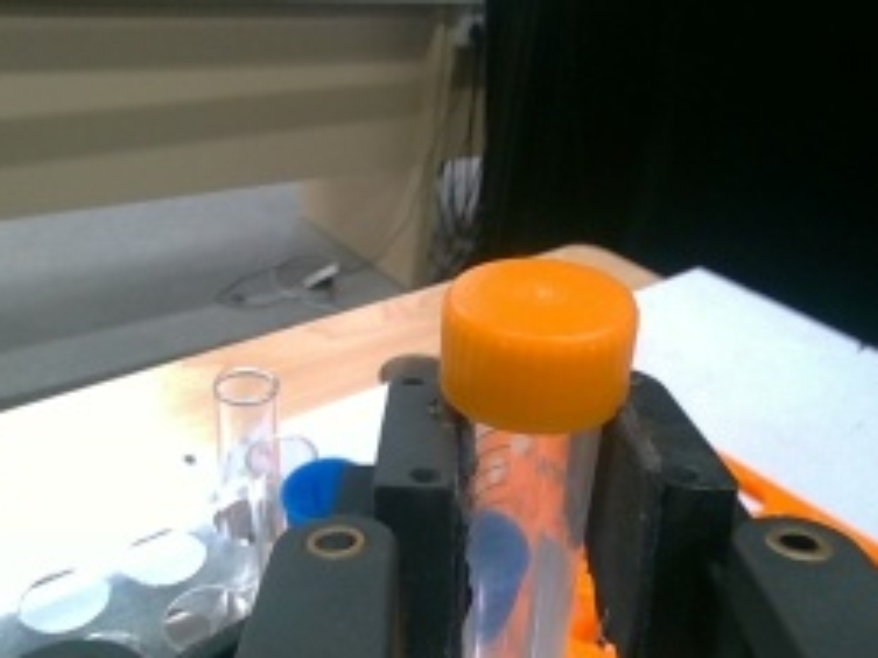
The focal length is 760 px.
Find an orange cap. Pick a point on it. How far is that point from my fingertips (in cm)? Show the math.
Where the fingertips would meet: at (507, 429), depth ≈ 11.2 cm
Orange cap: at (540, 344), depth ≈ 7.7 cm
Forward = object depth − fingertip depth = 7.7 − 11.2 = -3.5 cm
Right of the fingertips ≈ 0.0 cm
Down from the fingertips ≈ -0.9 cm
Straight-line distance = √(forward² + right² + down²) = √((-3.5)² + 0.0² + (-0.9)²) = 3.6 cm
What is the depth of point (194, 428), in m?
0.373
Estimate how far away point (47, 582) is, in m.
0.173
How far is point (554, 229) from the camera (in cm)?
142.0
